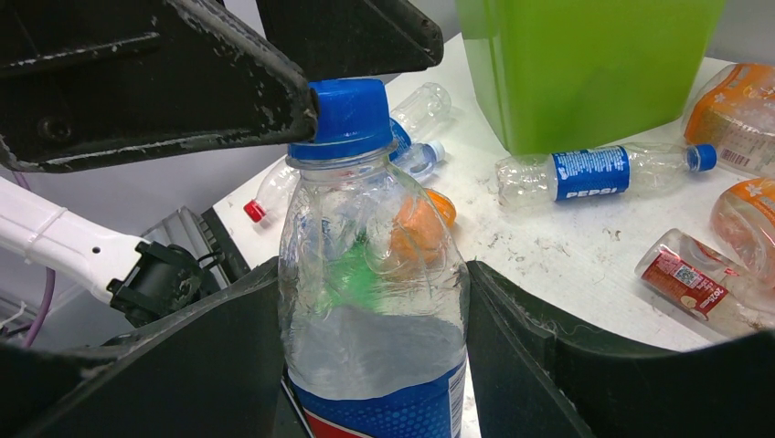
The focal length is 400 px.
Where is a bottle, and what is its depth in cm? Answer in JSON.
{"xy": [372, 271], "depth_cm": 10.7}
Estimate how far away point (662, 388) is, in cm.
4.7
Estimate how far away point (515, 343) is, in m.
0.09
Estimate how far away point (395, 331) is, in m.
0.11
